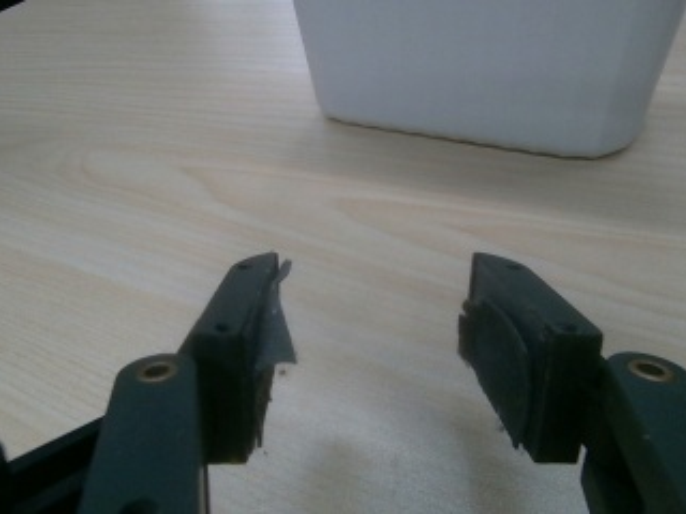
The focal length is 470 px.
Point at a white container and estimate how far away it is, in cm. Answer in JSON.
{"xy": [517, 73], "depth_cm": 16.8}
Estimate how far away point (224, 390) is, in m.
0.071
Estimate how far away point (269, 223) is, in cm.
19.0
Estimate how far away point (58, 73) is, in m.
0.358
